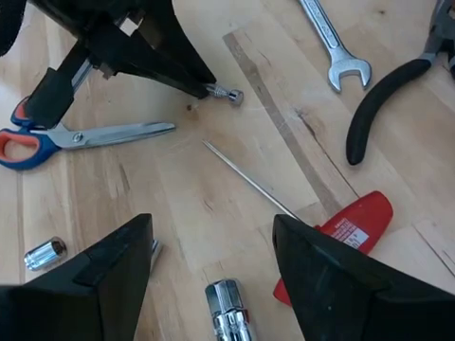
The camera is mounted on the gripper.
Q: Tell me whether the wrench at (x=349, y=65) sits left of the fingers.
A: No.
Q: What lateral correction lines the TCP up with the thin metal rod at (x=258, y=188)? Use a full sentence.
A: The left/right gap between the gripper fingers and the thin metal rod at (x=258, y=188) measures 3.6 centimetres right.
Q: Forward distance along the gripper's pointing direction, fingertips to the scissors at (x=47, y=140)? Use a full sentence.
A: In the pointing direction, the distance still to close between the jaws and the scissors at (x=47, y=140) is 17.9 centimetres.
Q: In image space from the wrist cam, does the gripper go up or down toward the wrench at (x=349, y=65)? Use a full sentence.
A: To be aimed dead at the wrench at (x=349, y=65), I should move in my camera view up.
Q: In this picture, the scissors at (x=47, y=140) are left of the gripper or right? Use a full sentence.
A: The lateral correction needed for the scissors at (x=47, y=140) is to the left.
Q: how far forward must the claw go to be level with the thin metal rod at (x=258, y=188)
Use a full sentence.
A: The forward offset of the thin metal rod at (x=258, y=188) from the gripper's fingertips along the gripper's pointing direction is 8.4 centimetres.
Q: Along the direction of approach, how far does the wrench at (x=349, y=65) lie ahead of the tips? Use a full sentence.
A: Along the tool axis, the wrench at (x=349, y=65) sits beyond the tool tip by 12.1 centimetres.
